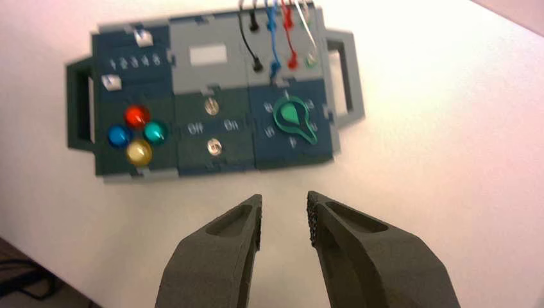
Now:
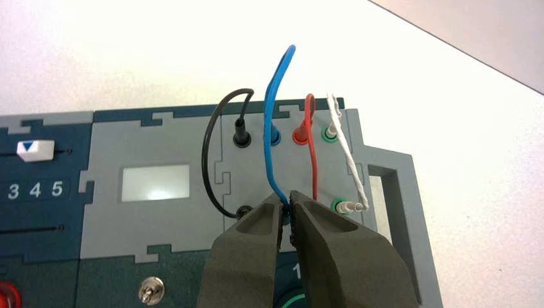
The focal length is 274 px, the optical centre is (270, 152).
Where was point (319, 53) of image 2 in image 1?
out of view
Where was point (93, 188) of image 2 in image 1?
[175, 59]
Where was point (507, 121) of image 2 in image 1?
[442, 19]
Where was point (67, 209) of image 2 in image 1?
[163, 70]
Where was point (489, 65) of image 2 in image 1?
out of view
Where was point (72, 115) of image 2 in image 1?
[158, 21]
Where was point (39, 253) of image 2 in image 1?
[153, 92]
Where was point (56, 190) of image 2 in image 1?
[157, 62]
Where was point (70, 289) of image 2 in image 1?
[171, 108]
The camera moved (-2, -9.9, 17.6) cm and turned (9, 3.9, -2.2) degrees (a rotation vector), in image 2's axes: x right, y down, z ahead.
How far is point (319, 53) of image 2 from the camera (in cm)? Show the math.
Match in image 1: out of view, so can't triangulate
Depth by eye ≈ 33.4 cm
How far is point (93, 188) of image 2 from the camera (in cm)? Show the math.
Match in image 1: (175, 59)
Lens distortion: small
Without the rotation = (175, 59) rotated by (-9, -3.9, 2.2) degrees = (161, 99)
Shift in y = 99 - 188 = -89 px
Pixels from centre = 99 - 152 = -53 px
Depth = (focal length · move down - pixels from centre · move ahead) / shift = (274 · (-9.9) - (-53) · 17.6) / (-89) = (-2712.6 - (-932.8)) / (-89) = -1779.8 / (-89) = 20.0 cm
